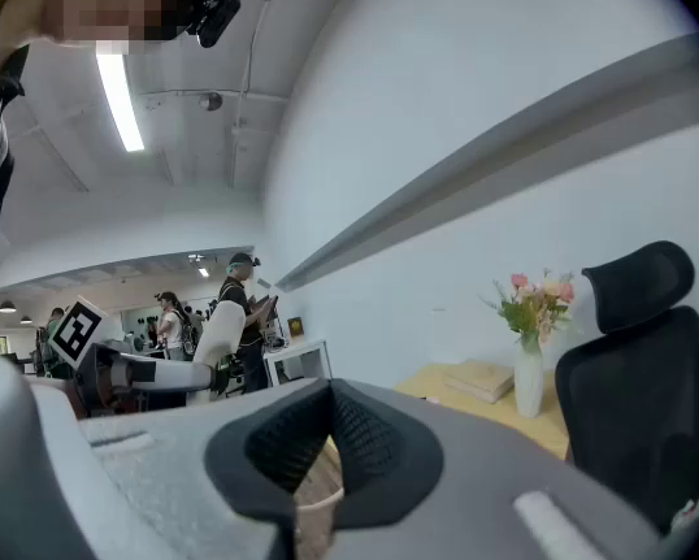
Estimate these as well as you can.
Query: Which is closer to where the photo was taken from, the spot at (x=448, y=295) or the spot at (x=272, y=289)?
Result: the spot at (x=448, y=295)
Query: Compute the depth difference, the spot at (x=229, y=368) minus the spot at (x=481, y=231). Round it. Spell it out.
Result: eighty-six centimetres
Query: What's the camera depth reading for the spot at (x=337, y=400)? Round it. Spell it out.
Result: nine centimetres
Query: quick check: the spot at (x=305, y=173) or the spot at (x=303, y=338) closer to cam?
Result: the spot at (x=305, y=173)
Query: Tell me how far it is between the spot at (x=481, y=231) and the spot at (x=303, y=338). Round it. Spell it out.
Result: two hundred six centimetres
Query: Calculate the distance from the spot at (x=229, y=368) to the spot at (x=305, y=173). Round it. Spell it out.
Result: one hundred eighty-five centimetres
